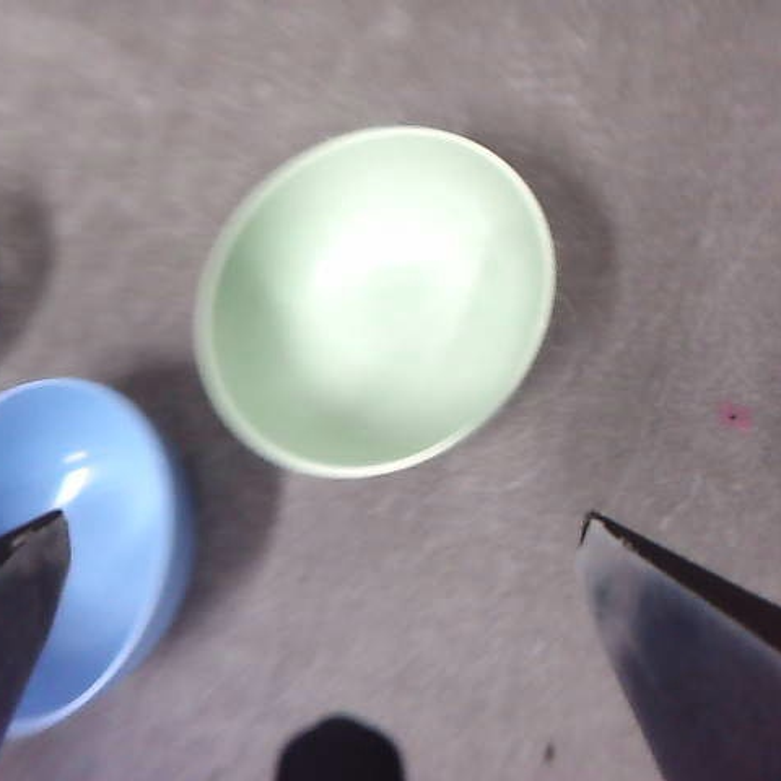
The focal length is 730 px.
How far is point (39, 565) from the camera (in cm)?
11.5
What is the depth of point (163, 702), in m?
0.32
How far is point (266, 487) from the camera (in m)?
0.33
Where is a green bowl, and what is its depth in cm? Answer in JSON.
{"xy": [375, 301], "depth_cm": 32.5}
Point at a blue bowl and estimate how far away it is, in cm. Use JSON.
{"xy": [67, 446], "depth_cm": 34.9}
